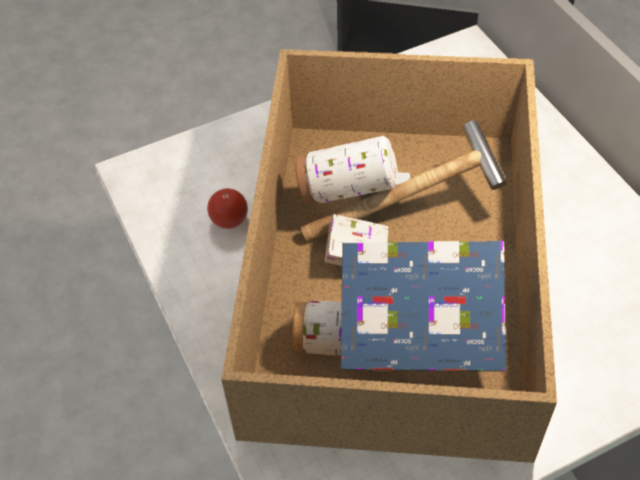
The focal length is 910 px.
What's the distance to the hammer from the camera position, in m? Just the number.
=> 1.40
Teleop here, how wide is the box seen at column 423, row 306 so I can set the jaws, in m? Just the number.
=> 0.21
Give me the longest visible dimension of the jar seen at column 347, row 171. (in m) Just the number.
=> 0.15
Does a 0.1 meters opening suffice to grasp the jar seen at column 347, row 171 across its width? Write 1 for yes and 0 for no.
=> 1
